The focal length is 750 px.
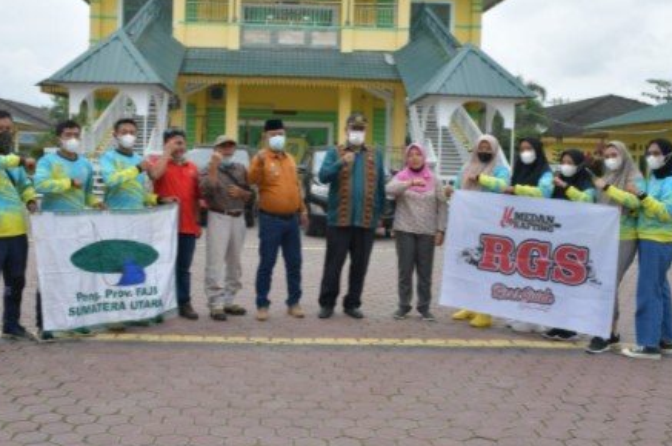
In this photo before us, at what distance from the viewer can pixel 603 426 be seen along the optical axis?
4.74m

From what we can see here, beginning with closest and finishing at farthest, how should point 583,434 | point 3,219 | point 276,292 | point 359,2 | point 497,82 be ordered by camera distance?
point 583,434
point 3,219
point 276,292
point 497,82
point 359,2

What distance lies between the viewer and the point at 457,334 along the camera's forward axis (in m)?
7.02

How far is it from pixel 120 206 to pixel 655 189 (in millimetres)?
4606

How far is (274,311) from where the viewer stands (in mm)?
7714

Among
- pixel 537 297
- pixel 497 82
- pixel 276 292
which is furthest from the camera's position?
pixel 497 82

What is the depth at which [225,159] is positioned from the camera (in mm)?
7276

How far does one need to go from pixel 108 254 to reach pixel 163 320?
92 cm

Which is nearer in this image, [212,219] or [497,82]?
[212,219]

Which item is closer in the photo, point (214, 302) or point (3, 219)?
point (3, 219)

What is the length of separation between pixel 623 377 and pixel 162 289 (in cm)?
391

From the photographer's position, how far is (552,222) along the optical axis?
22.9 ft

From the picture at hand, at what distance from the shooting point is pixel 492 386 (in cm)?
543

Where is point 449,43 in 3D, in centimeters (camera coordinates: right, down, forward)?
(319, -504, 2114)

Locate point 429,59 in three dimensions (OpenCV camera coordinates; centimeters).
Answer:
(255, -446, 2045)

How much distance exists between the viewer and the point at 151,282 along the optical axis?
6.77 meters

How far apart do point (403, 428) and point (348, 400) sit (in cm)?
55

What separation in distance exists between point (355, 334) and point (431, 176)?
1.86 metres

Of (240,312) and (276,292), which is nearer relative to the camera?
(240,312)

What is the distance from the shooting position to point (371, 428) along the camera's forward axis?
452 cm

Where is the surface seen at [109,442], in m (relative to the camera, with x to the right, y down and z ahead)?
(-1.24, 1.20, 4.12)

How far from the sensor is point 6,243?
5.86m

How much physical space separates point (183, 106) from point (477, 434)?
19397 millimetres
